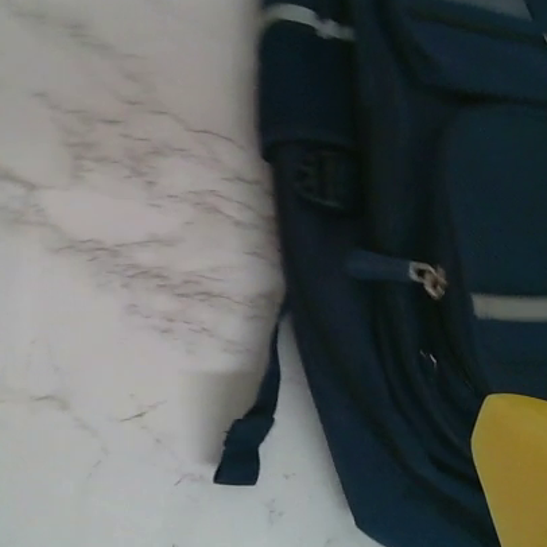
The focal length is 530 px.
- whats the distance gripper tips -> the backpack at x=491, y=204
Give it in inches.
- 8.2 inches
